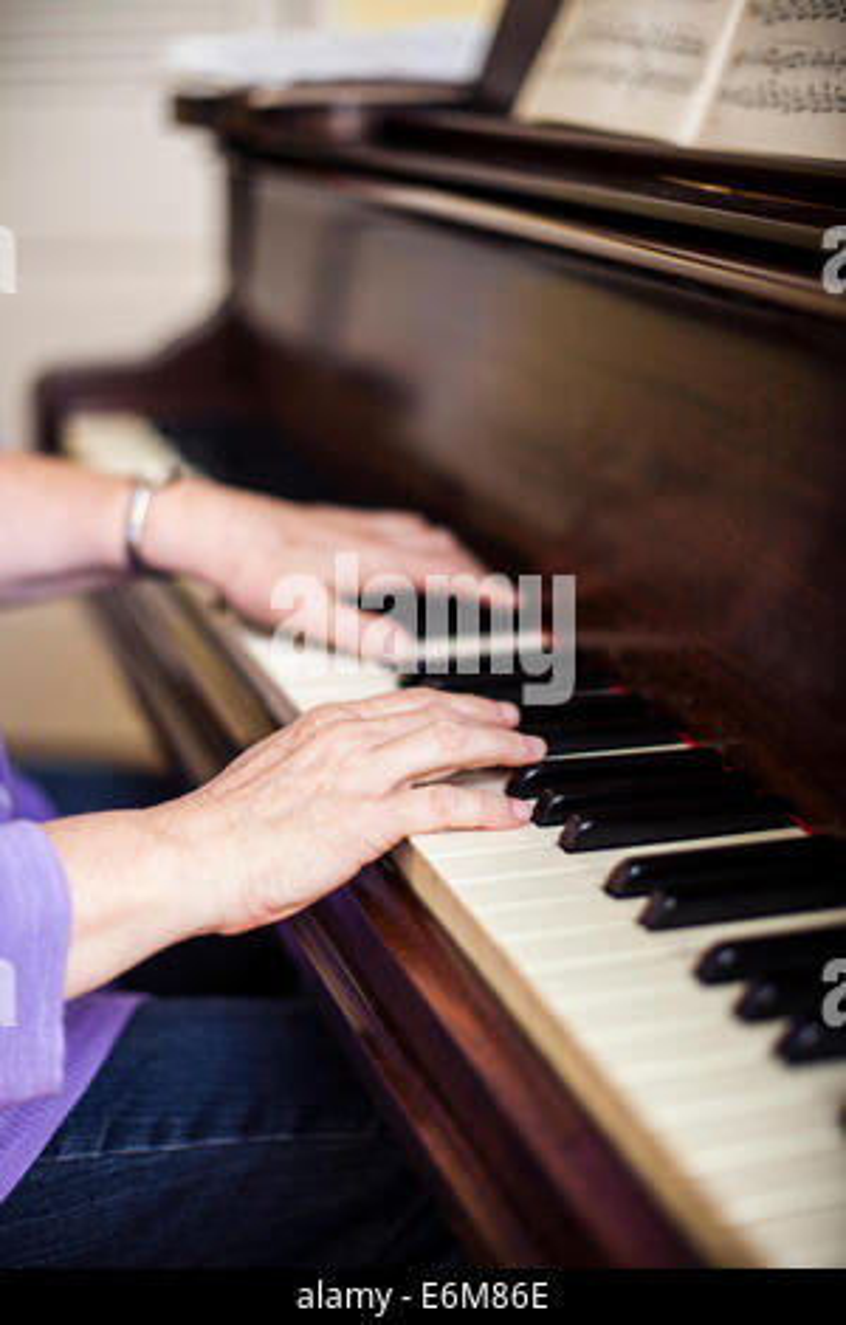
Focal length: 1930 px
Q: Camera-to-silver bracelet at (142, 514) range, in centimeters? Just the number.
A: 100.6
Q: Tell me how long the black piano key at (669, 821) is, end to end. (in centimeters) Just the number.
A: 8.4
